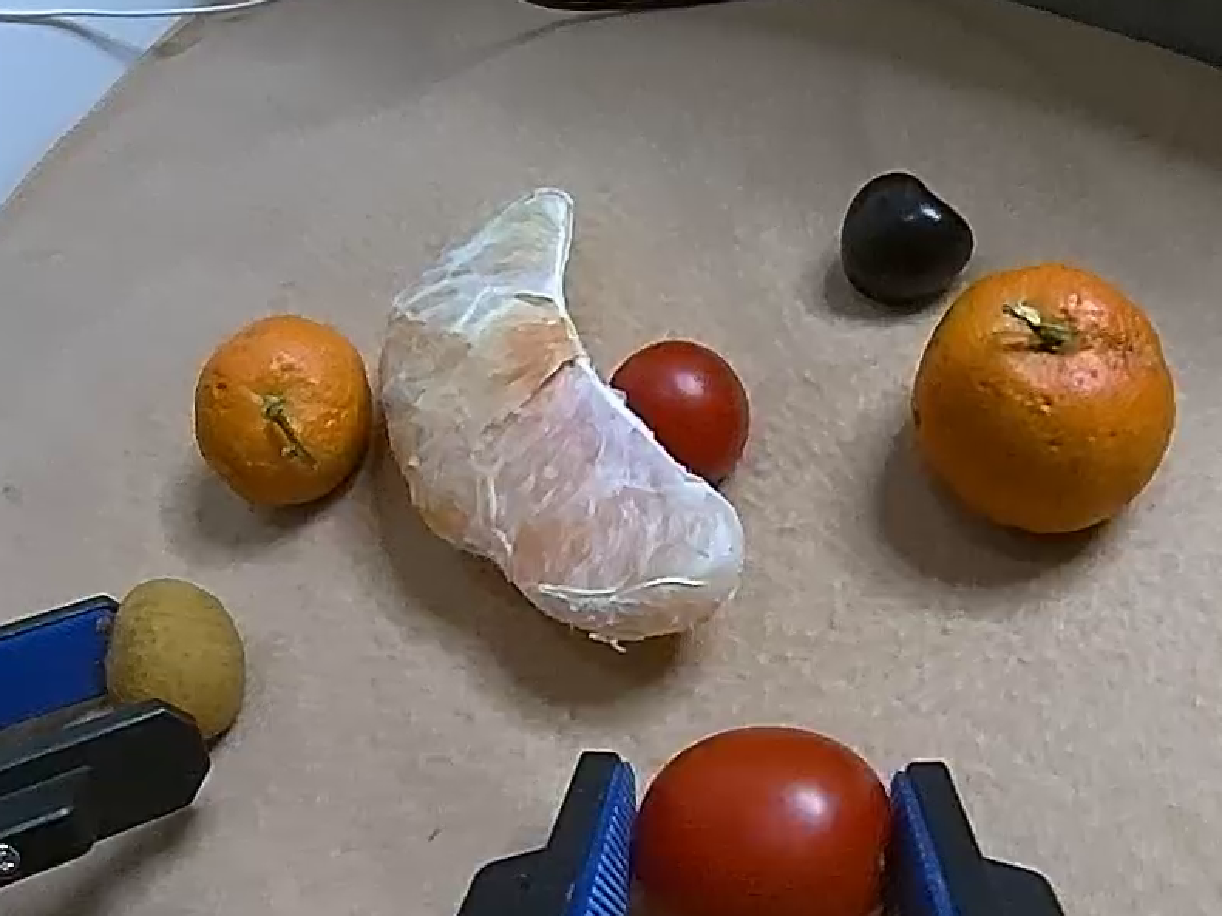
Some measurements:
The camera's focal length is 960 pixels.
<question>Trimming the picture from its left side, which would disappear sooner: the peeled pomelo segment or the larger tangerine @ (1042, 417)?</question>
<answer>the peeled pomelo segment</answer>
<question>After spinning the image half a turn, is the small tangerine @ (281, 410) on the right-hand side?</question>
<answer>yes</answer>
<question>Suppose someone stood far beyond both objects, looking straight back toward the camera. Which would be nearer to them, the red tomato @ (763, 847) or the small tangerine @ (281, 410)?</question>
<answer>the small tangerine</answer>
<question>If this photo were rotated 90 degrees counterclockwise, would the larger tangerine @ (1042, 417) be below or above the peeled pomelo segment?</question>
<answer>above</answer>
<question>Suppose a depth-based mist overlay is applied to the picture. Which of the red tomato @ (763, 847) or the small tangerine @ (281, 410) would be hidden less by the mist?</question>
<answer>the red tomato</answer>
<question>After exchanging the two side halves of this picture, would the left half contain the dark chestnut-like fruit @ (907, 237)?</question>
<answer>yes</answer>
